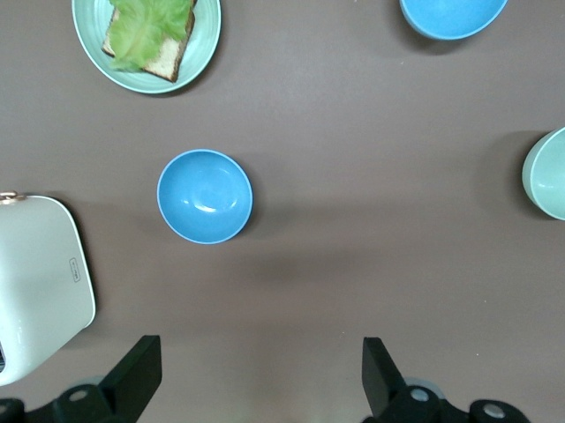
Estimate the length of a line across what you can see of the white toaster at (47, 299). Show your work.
True span ≈ 23.5 cm
Edge pixels: (47, 197), (47, 358)
Span in pixels = 358 - 197 = 161 px
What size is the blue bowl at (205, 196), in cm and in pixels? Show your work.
True span ≈ 13.3 cm
Edge pixels: (157, 196), (252, 196)
Span in pixels = 252 - 157 = 95 px
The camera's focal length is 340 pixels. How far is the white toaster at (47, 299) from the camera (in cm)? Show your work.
Distance = focal length * true span / span in pixels = 340 * 23.5 / 161 = 49.6 cm
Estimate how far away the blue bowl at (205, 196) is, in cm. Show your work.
Distance = focal length * true span / span in pixels = 340 * 13.3 / 95 = 47.6 cm
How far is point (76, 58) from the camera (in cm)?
49.2
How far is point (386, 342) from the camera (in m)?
0.572
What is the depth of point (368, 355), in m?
0.138
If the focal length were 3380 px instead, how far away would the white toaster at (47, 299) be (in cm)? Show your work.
Distance = focal length * true span / span in pixels = 3380 * 23.5 / 161 = 493.4 cm
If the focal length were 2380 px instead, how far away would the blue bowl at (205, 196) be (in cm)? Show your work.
Distance = focal length * true span / span in pixels = 2380 * 13.3 / 95 = 333.2 cm
